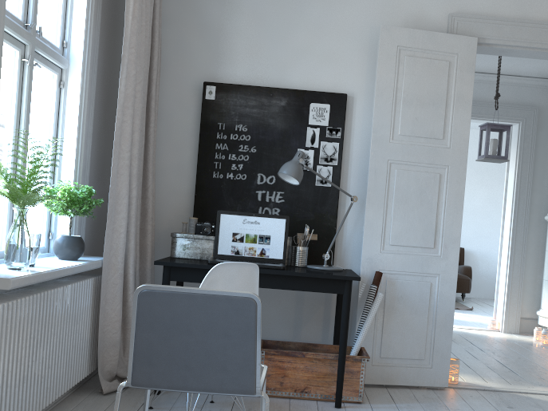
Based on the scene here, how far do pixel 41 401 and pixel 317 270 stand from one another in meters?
1.72

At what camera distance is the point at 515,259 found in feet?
25.1

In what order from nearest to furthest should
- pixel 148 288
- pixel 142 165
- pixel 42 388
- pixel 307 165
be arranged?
pixel 148 288 < pixel 42 388 < pixel 142 165 < pixel 307 165

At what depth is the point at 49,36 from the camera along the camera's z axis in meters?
3.73

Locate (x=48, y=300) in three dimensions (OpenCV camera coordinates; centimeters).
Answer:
(-100, 42, 317)

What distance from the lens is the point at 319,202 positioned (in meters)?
4.67

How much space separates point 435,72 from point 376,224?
1068mm

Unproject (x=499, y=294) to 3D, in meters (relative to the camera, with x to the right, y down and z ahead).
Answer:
(2.55, 1.00, 7.84)

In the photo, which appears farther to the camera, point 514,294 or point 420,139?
point 514,294

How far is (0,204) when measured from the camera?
325 centimetres

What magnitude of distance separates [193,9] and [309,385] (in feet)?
8.37

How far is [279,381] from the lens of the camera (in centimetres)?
411

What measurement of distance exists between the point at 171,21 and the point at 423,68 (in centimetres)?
169

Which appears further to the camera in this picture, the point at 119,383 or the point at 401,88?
the point at 401,88

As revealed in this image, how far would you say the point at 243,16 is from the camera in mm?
4775

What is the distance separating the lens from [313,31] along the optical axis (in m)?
4.76

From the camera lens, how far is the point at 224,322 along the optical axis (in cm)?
236

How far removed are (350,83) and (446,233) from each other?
3.89ft

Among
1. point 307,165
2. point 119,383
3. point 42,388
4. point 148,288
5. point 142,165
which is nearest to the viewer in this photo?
point 148,288

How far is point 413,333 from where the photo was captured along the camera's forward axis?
4583mm

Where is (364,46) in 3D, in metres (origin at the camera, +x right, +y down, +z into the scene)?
(0.60, -1.06, 4.75)

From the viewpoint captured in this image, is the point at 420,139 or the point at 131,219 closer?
the point at 131,219

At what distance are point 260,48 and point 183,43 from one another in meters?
0.51
